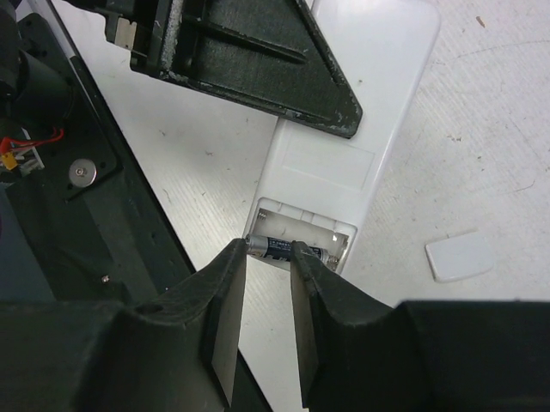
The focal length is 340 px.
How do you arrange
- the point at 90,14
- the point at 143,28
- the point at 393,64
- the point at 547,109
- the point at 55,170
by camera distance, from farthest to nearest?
the point at 90,14, the point at 55,170, the point at 547,109, the point at 393,64, the point at 143,28

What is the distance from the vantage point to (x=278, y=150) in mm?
152

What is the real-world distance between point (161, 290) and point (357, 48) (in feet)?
0.89

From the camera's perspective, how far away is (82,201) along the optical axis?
335 mm

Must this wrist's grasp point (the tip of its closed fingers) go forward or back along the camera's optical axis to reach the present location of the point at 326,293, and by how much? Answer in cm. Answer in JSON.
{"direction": "back", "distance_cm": 6.4}

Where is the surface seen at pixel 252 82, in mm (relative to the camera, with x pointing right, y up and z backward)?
(-8, 49, -136)

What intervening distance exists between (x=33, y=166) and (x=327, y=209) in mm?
335

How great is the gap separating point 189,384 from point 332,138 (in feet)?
0.38

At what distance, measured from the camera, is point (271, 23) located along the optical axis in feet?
0.42

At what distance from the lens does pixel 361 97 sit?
5.61 inches

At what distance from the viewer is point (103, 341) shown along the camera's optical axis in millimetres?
32

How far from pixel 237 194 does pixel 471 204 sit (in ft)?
0.68

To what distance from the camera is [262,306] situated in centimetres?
30.7

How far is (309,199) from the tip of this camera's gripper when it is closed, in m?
0.03

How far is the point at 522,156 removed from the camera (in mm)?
292

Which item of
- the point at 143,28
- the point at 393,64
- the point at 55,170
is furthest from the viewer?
the point at 55,170

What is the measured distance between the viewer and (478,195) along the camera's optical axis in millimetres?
293

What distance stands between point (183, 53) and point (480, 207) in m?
0.28

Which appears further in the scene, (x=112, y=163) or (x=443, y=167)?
(x=112, y=163)

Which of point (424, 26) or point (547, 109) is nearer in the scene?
point (424, 26)

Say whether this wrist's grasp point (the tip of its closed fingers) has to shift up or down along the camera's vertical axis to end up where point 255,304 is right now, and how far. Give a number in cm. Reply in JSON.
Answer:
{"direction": "down", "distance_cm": 7.2}

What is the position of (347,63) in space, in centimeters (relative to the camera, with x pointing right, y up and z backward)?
(3.1, 5.9, -14.0)

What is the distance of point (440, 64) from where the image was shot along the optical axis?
30.8cm

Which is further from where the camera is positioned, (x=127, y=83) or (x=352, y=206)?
(x=127, y=83)

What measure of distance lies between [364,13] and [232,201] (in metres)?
0.21

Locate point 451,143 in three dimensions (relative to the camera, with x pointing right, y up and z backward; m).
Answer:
(0.159, 0.055, -0.300)

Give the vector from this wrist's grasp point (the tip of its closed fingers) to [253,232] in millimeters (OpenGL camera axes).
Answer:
(-7, 5, -17)
